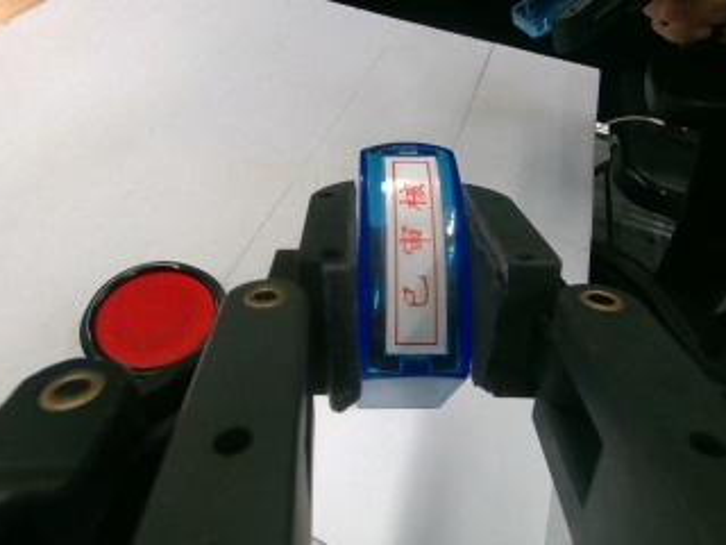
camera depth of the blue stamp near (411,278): 10 cm
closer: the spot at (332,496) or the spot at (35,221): The spot at (332,496)
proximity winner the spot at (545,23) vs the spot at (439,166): The spot at (439,166)
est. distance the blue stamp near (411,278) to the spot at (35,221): 28 cm
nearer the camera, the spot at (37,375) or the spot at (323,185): The spot at (37,375)
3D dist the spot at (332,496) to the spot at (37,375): 17 cm
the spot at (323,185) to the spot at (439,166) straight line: 23 cm
